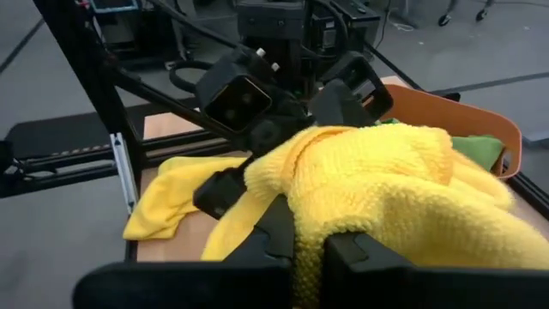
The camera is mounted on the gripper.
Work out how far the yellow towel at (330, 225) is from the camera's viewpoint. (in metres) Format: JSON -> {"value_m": 0.077}
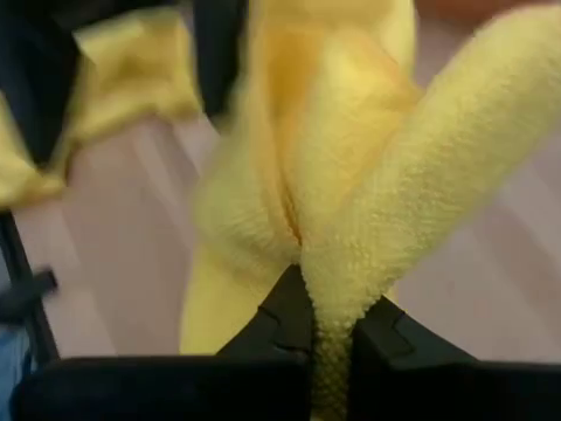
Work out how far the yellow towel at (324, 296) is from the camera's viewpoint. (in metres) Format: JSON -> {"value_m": 0.087}
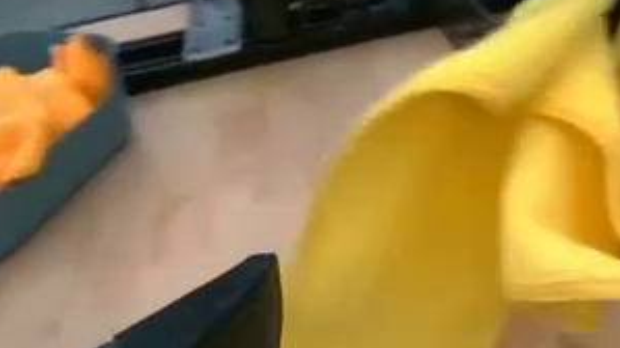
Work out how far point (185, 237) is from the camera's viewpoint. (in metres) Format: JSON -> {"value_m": 0.478}
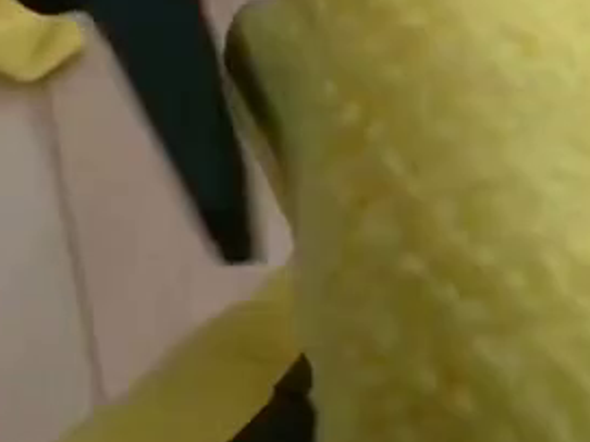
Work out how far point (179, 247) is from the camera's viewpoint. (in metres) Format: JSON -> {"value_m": 0.366}
